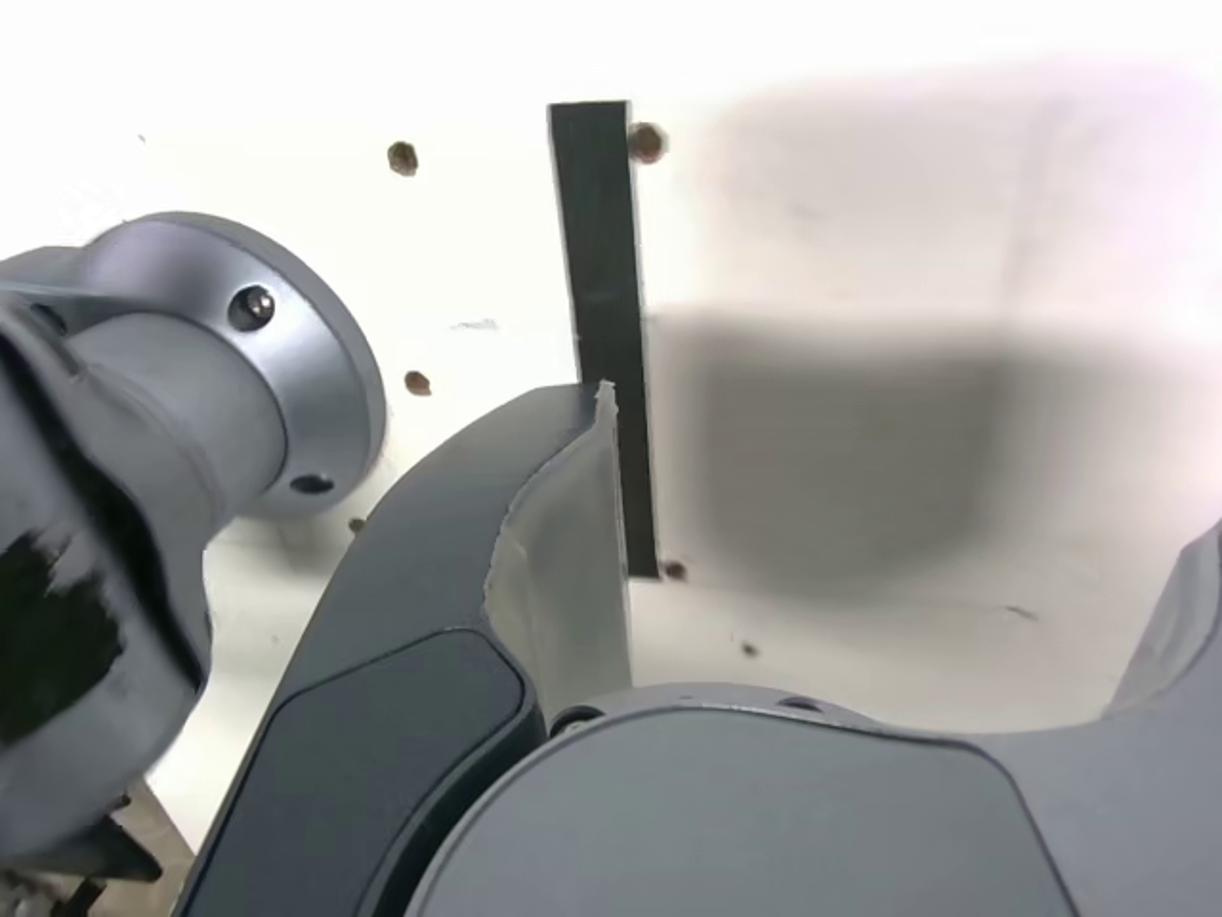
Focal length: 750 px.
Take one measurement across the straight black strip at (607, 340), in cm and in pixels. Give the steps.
Physical span ≈ 1.9 cm
Endpoints: (576, 343), (643, 338)
Apparent span = √((643 − 576)² + (343 − 338)²) = 67 px
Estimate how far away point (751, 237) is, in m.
0.187
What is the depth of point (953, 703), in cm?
26.0
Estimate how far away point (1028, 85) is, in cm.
15.7
